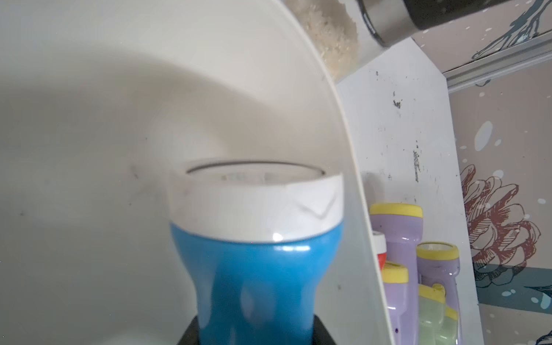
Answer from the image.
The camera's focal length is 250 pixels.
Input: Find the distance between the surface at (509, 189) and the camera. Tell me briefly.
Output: 59.5 cm, roughly.
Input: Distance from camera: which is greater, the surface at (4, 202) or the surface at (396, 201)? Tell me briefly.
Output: I think the surface at (396, 201).
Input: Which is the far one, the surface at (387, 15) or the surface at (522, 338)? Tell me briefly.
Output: The surface at (522, 338) is deeper.
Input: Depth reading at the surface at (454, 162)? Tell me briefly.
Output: Depth: 57.8 cm.
